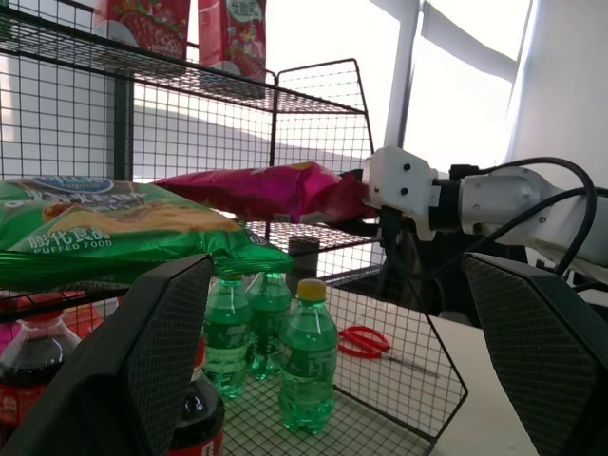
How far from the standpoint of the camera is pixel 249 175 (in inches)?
13.08

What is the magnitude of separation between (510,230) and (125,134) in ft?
2.87

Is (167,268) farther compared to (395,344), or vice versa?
(395,344)

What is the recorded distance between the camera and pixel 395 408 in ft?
1.47

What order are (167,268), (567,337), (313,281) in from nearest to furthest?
(567,337) → (167,268) → (313,281)

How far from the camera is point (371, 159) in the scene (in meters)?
0.30

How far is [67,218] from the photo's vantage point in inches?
6.61

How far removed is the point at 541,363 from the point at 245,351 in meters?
0.39

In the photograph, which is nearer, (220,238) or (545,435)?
(545,435)

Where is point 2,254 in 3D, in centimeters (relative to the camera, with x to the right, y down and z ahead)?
(-10.4, 0.8, 12.8)

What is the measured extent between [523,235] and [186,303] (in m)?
0.29

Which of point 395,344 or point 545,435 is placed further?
point 395,344

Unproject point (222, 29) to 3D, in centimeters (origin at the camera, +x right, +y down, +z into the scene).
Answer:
(-8.3, -20.6, 37.6)

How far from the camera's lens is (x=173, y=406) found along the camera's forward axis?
7.4 centimetres

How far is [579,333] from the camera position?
0.06 meters

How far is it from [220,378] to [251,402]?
0.165ft

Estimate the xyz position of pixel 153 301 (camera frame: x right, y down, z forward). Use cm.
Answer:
(-2.8, 1.3, 7.0)

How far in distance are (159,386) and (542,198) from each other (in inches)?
12.17

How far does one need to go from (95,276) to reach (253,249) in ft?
0.28

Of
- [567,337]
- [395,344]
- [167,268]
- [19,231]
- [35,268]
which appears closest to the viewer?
[567,337]

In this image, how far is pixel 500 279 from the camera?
0.09m

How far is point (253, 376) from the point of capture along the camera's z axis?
473 millimetres

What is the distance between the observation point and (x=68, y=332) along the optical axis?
0.969 ft
